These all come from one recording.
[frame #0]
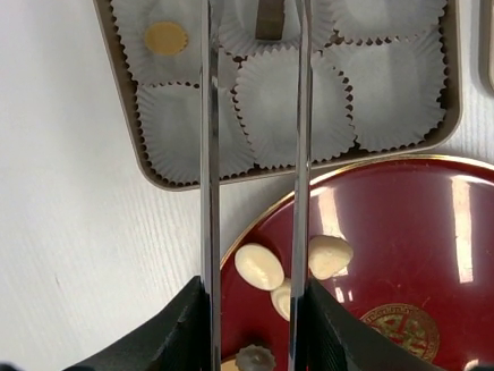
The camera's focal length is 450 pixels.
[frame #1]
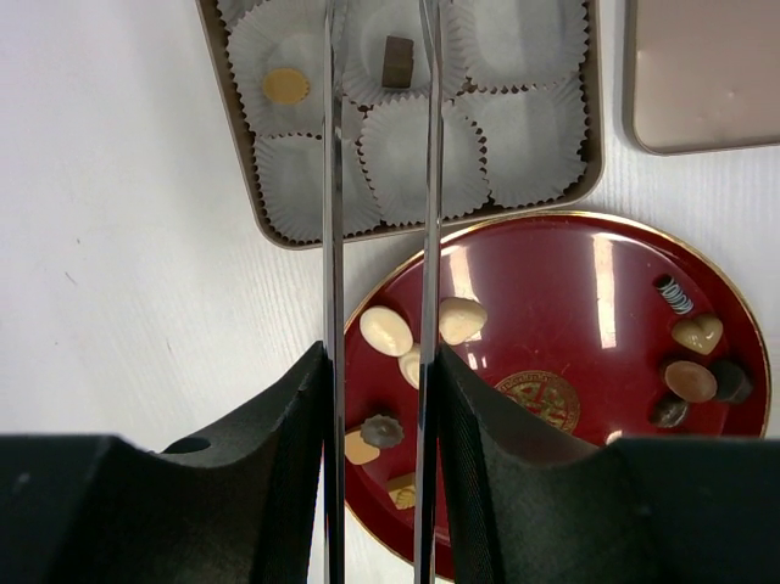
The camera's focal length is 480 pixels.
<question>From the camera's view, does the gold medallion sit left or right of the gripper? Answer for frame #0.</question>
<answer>right</answer>
